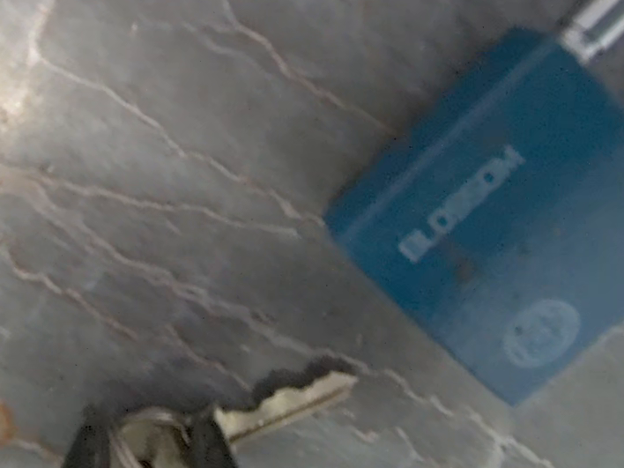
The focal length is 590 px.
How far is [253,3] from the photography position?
0.249 ft

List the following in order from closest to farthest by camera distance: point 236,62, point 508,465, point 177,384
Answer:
point 236,62 → point 177,384 → point 508,465

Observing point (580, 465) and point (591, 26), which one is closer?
point (591, 26)

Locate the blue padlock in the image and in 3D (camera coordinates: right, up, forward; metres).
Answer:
(518, 213), at (0.024, 0.003, 0.083)

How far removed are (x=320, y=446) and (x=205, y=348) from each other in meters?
0.03

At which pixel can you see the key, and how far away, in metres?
(289, 398), 0.105 metres

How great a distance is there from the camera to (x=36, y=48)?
7.0 cm

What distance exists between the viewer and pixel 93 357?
0.09 m

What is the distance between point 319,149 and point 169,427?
0.163 feet

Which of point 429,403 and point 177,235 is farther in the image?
point 429,403

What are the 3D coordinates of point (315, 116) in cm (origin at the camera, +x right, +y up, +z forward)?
(0.0, 1.5, 8.5)

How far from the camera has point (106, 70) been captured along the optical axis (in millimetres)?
74

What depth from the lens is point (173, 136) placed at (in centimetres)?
8.1

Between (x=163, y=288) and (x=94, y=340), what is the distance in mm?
14

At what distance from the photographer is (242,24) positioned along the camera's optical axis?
0.08m

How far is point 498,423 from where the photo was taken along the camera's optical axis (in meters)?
0.12

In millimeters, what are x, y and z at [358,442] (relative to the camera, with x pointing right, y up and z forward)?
(6, -32, 113)

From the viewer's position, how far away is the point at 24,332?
0.291 ft
